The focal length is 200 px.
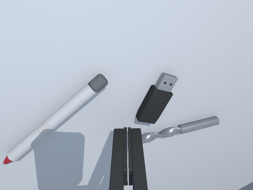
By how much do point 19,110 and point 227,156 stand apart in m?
0.230

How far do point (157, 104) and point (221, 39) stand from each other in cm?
6.4

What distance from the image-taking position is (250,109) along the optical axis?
0.658 ft

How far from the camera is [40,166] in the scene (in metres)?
0.165

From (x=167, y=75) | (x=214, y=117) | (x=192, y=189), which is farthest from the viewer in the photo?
(x=192, y=189)

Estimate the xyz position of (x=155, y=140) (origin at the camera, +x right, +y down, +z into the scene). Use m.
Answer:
(0.027, 0.043, 0.187)

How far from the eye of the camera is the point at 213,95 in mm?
173

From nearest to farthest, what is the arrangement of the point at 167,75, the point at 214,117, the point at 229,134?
the point at 167,75
the point at 214,117
the point at 229,134

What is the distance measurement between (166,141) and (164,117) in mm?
33

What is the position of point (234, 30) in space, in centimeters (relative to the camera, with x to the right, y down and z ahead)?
(7.6, -4.5, 14.2)

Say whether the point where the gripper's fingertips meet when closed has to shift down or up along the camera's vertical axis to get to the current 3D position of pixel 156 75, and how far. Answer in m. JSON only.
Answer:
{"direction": "up", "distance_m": 0.044}

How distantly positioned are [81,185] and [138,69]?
5.09 inches

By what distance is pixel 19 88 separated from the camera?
122 mm

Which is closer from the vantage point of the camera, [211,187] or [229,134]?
[229,134]

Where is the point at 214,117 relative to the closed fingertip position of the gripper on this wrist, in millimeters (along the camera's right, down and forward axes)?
(80, -9, 30)

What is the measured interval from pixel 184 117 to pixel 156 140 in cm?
3.4

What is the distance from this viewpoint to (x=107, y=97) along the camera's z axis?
144mm

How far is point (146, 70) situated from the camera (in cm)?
14.0

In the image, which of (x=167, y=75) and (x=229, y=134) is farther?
(x=229, y=134)

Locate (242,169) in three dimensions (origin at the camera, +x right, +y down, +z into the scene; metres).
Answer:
(0.158, 0.101, 0.273)

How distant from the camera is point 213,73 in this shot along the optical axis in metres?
0.159

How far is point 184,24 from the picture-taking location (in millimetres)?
128

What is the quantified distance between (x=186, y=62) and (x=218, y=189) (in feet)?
0.761

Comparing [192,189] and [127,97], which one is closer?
[127,97]

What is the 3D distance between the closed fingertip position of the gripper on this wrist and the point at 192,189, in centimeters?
16.9

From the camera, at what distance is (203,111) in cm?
18.2
